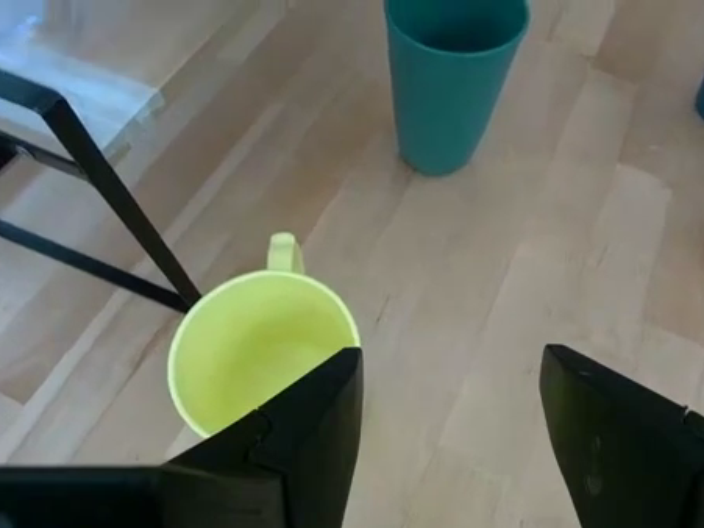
**Sighting down the gripper, is the handle within 4.7 centimetres of that line?**
No.

**How far forward along the approach axis does the teal-green cup sit relative to the gripper's fingertips?**
29.1 centimetres.

**What's the planar correction from the current tool axis to the teal-green cup?**
Right 3.1 centimetres, then up 9.8 centimetres.

**how far do the fingers have to go forward to get to the handle**
15.7 centimetres.

